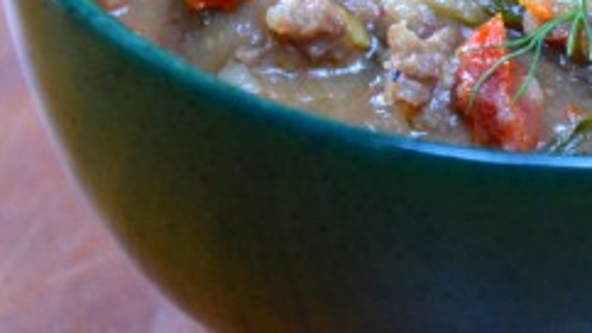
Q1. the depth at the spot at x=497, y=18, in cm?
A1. 36.4 centimetres.

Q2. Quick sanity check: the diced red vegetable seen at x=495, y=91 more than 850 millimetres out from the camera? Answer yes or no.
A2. No.

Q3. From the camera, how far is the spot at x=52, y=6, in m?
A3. 0.316 metres.

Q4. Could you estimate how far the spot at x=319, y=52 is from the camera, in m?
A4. 0.366 metres.

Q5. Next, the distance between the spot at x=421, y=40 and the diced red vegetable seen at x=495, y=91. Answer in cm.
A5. 1.7 centimetres.

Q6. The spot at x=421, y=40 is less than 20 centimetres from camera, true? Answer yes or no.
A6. No.

